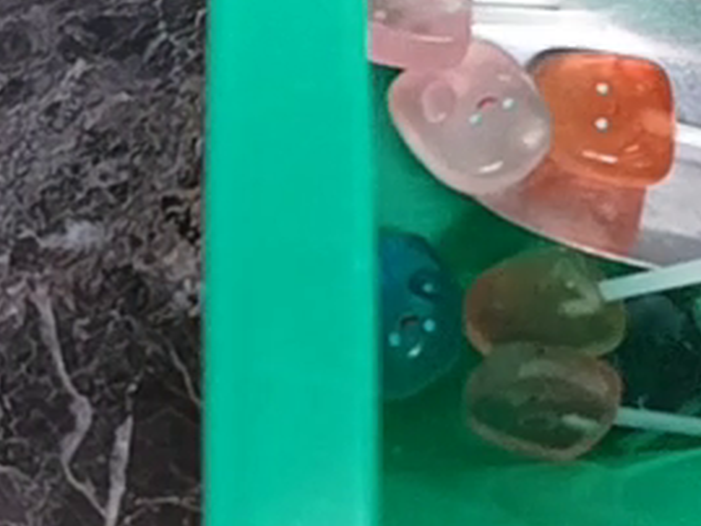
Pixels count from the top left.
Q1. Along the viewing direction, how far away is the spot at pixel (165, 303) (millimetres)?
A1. 183 mm

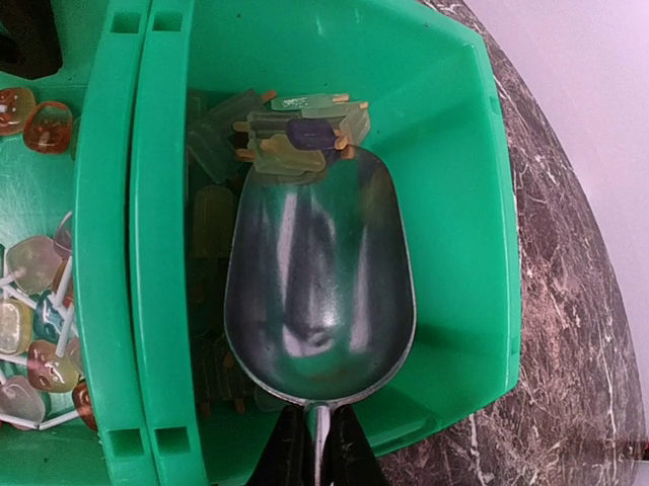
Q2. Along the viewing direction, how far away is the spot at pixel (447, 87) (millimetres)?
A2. 125 mm

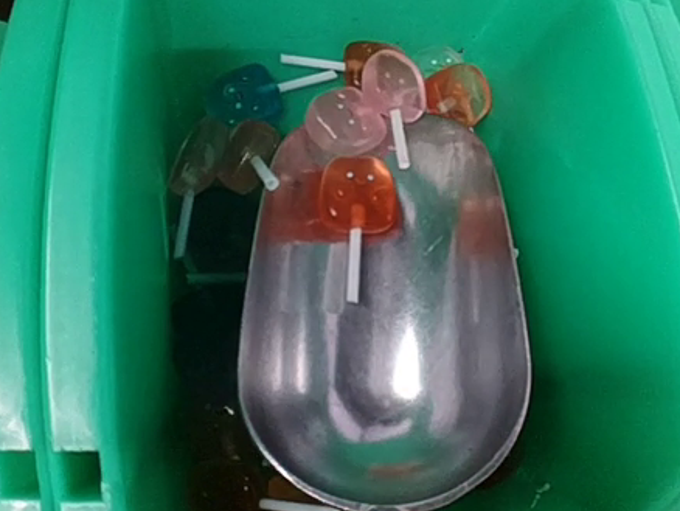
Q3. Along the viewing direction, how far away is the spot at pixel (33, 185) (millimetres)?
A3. 70 mm

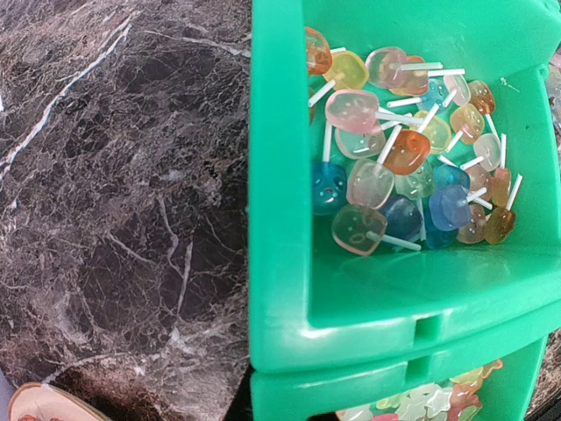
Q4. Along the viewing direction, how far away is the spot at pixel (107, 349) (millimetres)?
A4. 174 mm

